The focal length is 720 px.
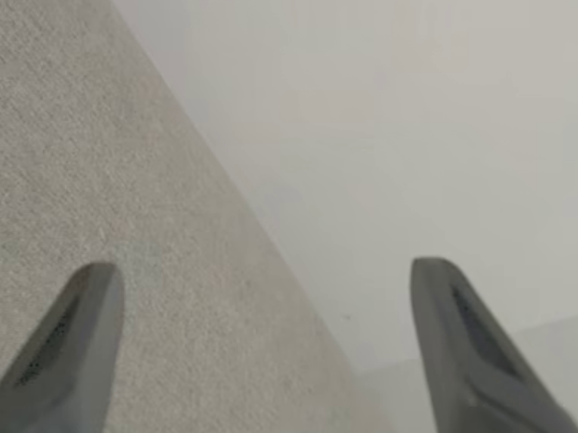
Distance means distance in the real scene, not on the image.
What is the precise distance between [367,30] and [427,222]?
22.3 centimetres

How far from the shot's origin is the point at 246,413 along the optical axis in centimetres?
35.8

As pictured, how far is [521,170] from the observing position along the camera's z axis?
694 millimetres

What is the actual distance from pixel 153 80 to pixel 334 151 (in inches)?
11.22

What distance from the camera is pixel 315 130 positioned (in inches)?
26.26

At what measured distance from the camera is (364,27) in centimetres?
60.1

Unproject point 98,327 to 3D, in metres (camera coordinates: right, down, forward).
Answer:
(-0.024, 0.014, 0.090)

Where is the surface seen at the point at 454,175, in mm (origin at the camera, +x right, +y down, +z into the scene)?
(159, -40, 700)

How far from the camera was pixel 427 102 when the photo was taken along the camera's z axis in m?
0.647

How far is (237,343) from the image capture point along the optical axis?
1.236ft

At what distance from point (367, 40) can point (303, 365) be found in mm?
287

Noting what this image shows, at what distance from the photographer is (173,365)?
31.1cm

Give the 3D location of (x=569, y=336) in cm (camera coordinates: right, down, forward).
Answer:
(32.7, 14.0, 84.8)

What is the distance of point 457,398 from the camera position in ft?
0.268

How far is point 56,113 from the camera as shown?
0.295 metres
